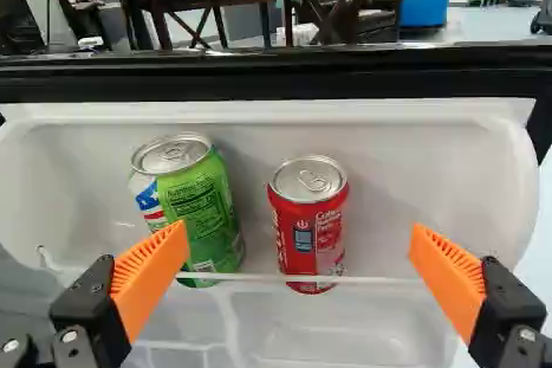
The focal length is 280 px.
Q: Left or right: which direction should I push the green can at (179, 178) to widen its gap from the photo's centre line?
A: left
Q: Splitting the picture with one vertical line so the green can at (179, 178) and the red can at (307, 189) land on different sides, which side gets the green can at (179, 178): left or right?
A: left
